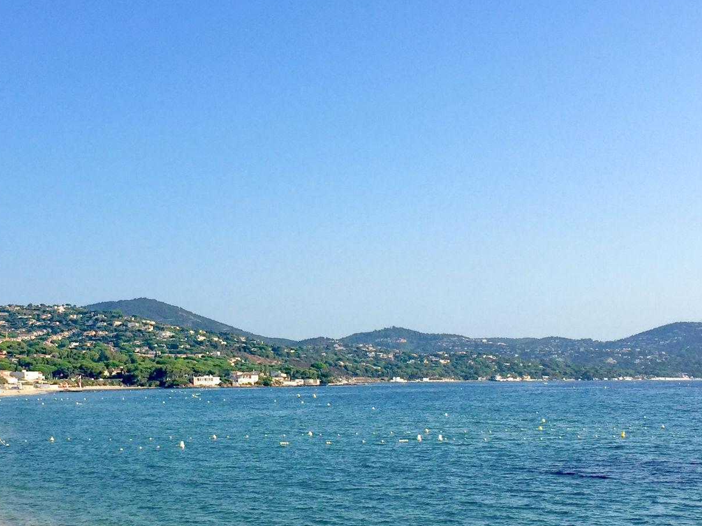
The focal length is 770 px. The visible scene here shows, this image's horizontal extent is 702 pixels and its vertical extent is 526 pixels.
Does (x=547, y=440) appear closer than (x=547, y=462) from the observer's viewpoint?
No

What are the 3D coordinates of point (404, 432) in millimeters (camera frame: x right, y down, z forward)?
(4831, 15750, 70941)

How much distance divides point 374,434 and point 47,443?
27.7 m

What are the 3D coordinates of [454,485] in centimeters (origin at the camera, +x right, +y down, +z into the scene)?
(499, 1089, 3746)

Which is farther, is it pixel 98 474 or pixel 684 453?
pixel 684 453

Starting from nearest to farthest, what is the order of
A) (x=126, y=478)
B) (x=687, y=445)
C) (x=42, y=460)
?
(x=126, y=478) < (x=42, y=460) < (x=687, y=445)

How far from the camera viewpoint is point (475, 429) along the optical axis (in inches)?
2859

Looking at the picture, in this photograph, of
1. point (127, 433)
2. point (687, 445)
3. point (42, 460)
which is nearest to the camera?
point (42, 460)

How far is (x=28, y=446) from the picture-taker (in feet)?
182

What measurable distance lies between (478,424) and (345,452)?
28.1m

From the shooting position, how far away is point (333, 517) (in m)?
29.2

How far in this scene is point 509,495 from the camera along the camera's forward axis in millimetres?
34395

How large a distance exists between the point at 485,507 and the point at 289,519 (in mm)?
8154

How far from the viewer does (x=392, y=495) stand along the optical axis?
34.6 meters

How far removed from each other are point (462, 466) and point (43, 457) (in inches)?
1062

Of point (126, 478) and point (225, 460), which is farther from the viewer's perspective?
point (225, 460)

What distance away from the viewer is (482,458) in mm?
48911

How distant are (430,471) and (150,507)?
1764cm

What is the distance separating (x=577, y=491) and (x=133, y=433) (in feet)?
150

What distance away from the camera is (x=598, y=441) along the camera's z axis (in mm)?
59784

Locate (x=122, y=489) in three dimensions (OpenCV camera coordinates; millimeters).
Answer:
(-10949, 10914, 35833)

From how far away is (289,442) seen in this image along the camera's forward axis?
61.7 meters

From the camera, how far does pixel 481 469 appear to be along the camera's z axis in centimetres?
4380
